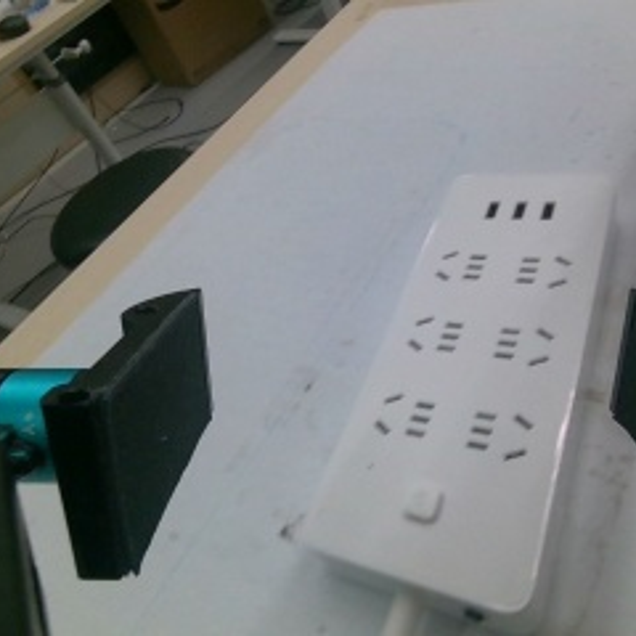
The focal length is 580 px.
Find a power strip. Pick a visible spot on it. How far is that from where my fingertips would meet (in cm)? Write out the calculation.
Where the fingertips would meet: at (409, 356), depth: about 11.4 cm
Power strip: at (427, 515), depth: about 20.3 cm
Ahead = object depth - fingertip depth = 20.3 - 11.4 = 8.9 cm
Right of the fingertips: about 1.4 cm
Down from the fingertips: about 6.2 cm
Total distance = sqrt(ahead^2 + right^2 + down^2) = sqrt(8.9^2 + 1.4^2 + 6.2^2) = 10.9 cm
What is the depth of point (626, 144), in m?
0.34
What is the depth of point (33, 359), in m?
0.40
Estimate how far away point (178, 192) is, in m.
0.51
